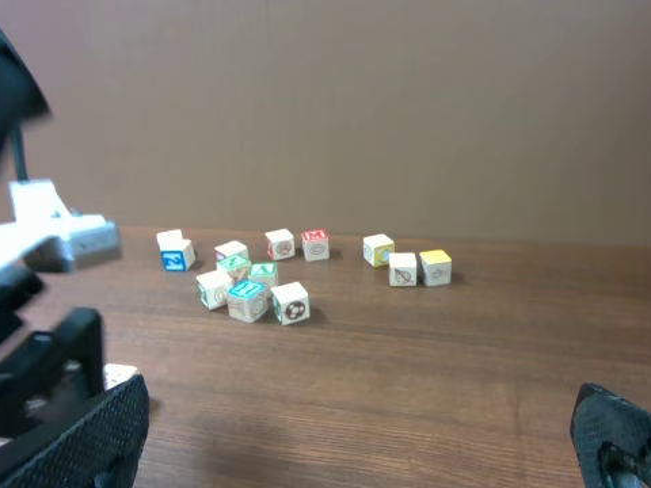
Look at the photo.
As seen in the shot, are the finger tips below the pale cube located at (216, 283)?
Yes.
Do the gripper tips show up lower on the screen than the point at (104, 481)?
No.
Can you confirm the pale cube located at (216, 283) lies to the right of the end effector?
No.
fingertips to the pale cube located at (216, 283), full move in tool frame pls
Left by 15.6 cm, down by 16.3 cm, forward by 33.5 cm.
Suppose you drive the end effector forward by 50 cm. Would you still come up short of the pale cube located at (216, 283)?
No.
